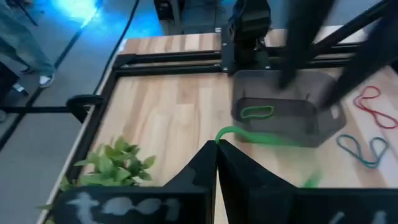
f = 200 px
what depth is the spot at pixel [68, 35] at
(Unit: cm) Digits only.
250.6

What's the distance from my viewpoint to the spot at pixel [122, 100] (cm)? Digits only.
53.5

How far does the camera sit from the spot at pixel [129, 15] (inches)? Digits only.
104.7

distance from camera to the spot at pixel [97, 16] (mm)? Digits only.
2740

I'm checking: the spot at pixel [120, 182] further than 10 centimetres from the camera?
Yep.

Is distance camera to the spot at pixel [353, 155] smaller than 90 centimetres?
Yep.

